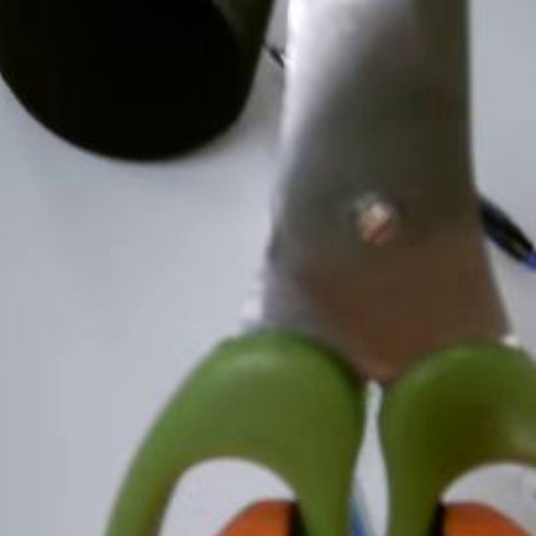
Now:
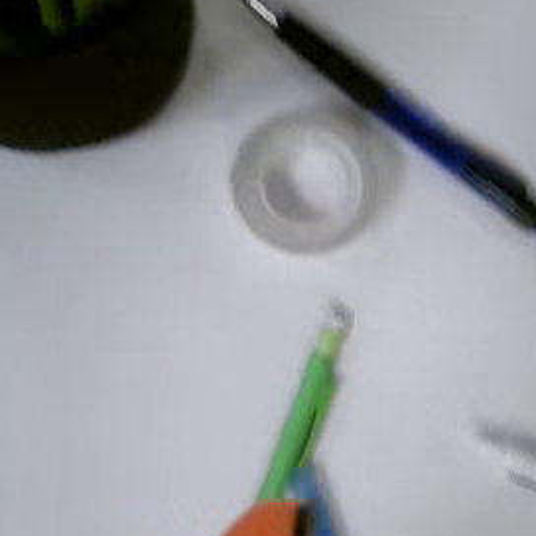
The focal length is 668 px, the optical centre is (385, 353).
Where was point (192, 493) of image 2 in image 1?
[237, 506]
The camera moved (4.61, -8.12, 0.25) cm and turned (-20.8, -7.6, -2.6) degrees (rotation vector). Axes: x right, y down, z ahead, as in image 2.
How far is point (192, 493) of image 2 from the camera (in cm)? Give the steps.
Match in image 1: (237, 506)
Lens distortion: small
Without the rotation = (237, 506) rotated by (20.8, 7.6, 2.6) degrees = (329, 255)
Shift in y = 255 - 493 = -238 px
Pixels from centre = 255 - 353 = -98 px
Depth = (focal length * move down - pixels from centre * move ahead) / shift = (668 * (-8.12) - (-98) * 0.25) / (-238) = (-5424.16 - (-24.5)) / (-238) = -5399.66 / (-238) = 22.7 cm
